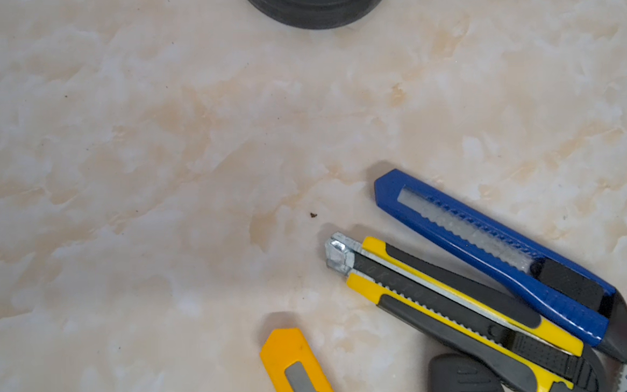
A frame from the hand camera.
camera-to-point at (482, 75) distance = 23 centimeters
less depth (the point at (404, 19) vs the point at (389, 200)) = The point at (389, 200)
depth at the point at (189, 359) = 18 centimeters
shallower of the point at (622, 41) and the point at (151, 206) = The point at (151, 206)
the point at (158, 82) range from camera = 22 centimeters
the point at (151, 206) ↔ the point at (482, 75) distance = 21 centimeters
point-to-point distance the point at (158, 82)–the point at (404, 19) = 16 centimeters
